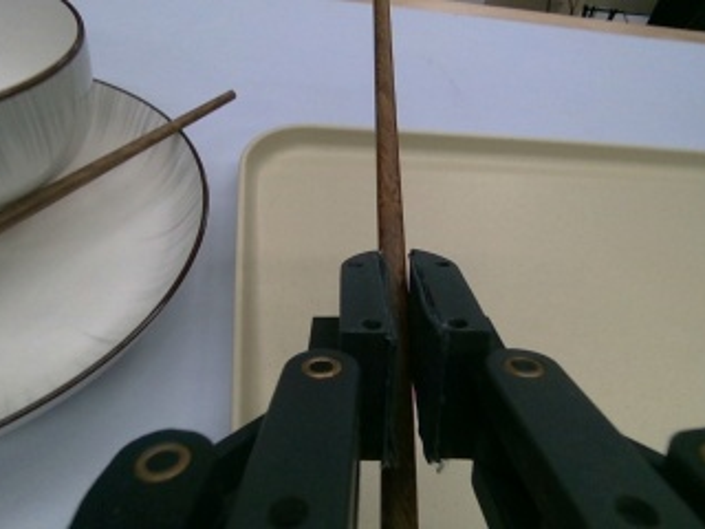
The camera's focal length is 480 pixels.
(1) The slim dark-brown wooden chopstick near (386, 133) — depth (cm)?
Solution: 12.7
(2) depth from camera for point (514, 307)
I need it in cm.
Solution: 19.8
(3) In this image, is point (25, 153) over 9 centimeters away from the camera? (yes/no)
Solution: Yes
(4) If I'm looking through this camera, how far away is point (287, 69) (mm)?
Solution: 302
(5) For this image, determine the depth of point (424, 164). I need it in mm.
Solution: 255
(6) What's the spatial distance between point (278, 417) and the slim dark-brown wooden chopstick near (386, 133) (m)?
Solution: 0.088
